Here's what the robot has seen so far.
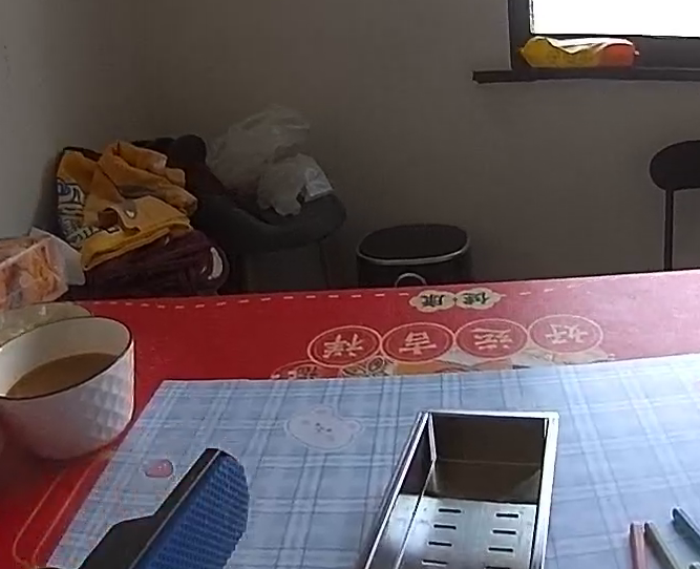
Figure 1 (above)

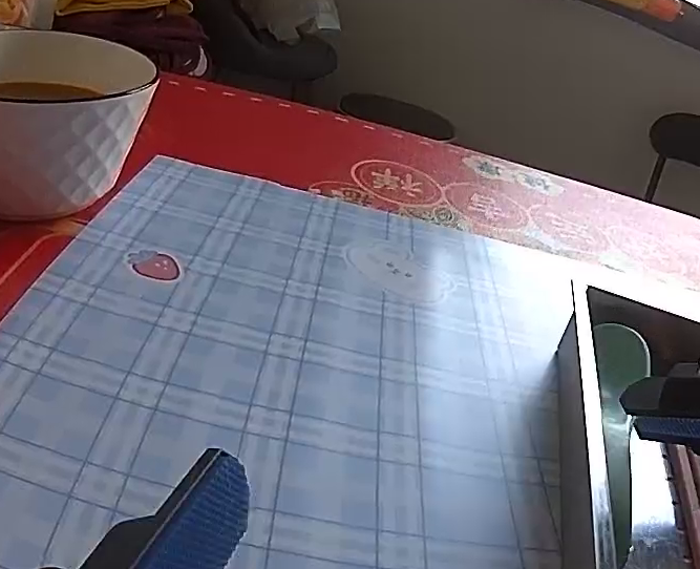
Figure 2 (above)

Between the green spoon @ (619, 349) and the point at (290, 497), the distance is 17.9cm.
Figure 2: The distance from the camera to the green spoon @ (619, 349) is 29.6cm.
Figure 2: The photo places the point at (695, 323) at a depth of 30.7cm.
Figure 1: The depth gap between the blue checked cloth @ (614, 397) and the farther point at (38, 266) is 32.9cm.
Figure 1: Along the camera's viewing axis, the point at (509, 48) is 130.0cm out.
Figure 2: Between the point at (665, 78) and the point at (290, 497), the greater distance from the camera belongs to the point at (665, 78).
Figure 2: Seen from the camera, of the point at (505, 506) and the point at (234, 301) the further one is the point at (234, 301).
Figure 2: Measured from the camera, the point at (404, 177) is 50.9cm away.
